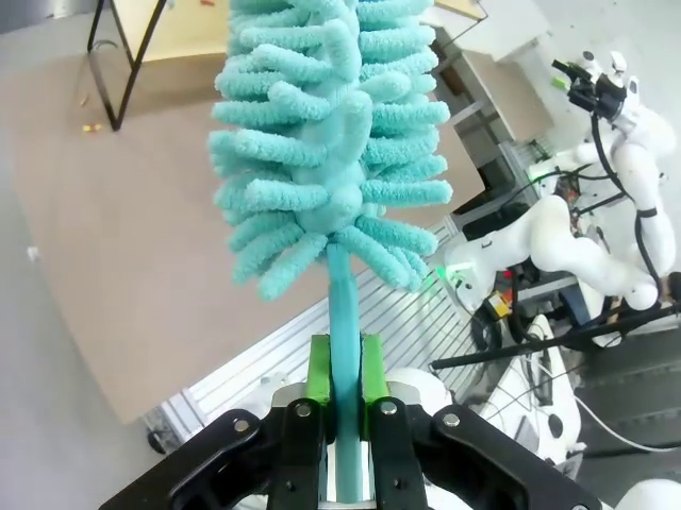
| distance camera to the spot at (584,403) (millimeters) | 2924 |
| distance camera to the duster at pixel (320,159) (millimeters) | 103 |
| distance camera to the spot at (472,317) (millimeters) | 1186 |
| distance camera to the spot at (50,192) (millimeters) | 443 |
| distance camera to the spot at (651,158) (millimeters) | 648 |
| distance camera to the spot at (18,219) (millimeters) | 1035 |
